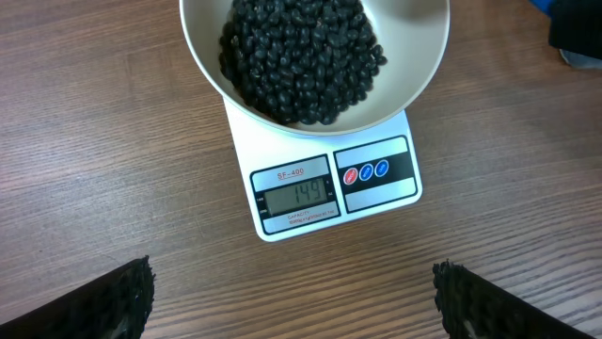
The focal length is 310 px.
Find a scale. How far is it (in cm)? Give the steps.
Pixel: (323, 180)
Edge pixels: (242, 173), (410, 132)
Apparent span = √((410 - 242)² + (173 - 132)²) = 173 px
Actual span ≈ 15.1 cm
Depth = focal length · actual span / apparent span = 310 · 15.1 / 173 = 27.1 cm
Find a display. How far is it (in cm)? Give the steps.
Pixel: (289, 198)
Edge pixels: (266, 205), (324, 188)
Apparent span = √((324 - 266)² + (205 - 188)²) = 60 px
Actual span ≈ 5.1 cm
Depth = focal length · actual span / apparent span = 310 · 5.1 / 60 = 26.4 cm
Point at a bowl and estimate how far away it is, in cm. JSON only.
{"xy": [410, 22], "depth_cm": 22.7}
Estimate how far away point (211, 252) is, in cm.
26.9
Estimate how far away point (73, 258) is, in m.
0.257
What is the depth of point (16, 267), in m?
0.253
